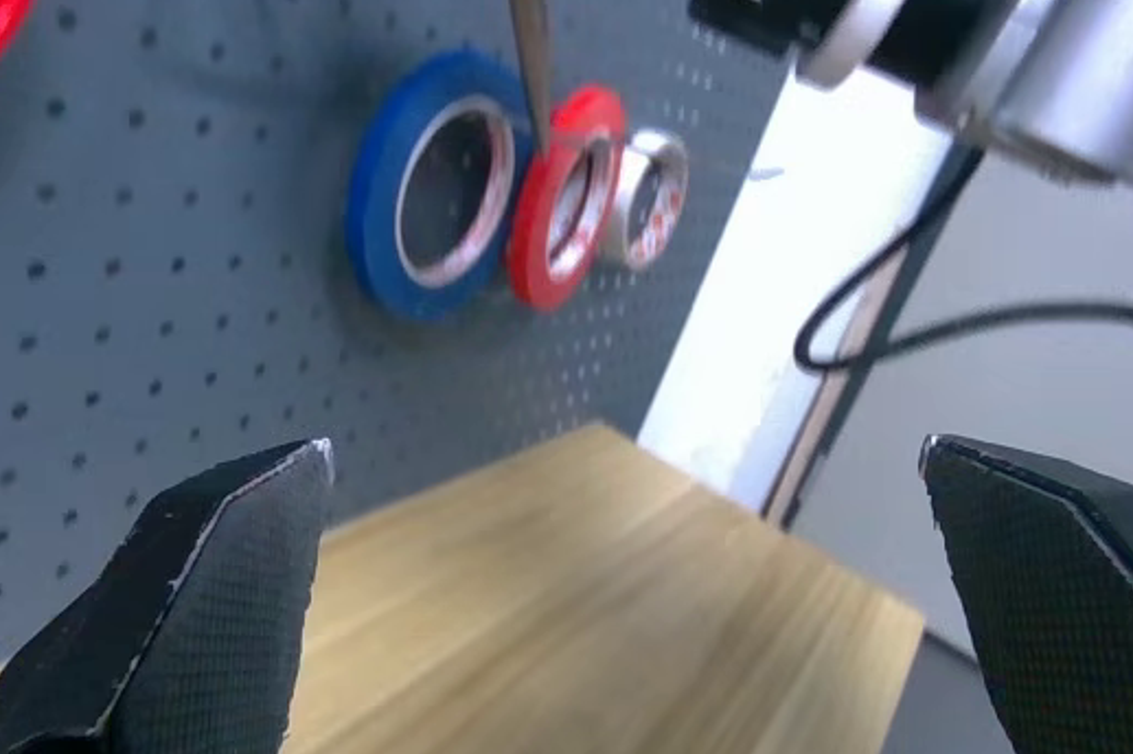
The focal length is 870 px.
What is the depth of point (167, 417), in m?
0.321
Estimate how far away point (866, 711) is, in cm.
49.2
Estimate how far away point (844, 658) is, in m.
0.534
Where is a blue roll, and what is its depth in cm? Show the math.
Location: (459, 82)
Edge pixels: (400, 313), (471, 53)
Apparent span = sqrt((471 - 400)^2 + (313 - 53)^2) = 270 px
Actual span: about 11.2 cm
Distance = focal length * actual span / apparent span = 870 * 11.2 / 270 = 36.1 cm
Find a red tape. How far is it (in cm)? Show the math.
Location: (546, 268)
Edge pixels: (541, 310), (592, 85)
Apparent span = sqrt((592 - 541)^2 + (310 - 85)^2) = 231 px
Actual span: about 12.2 cm
Distance = focal length * actual span / apparent span = 870 * 12.2 / 231 = 45.9 cm
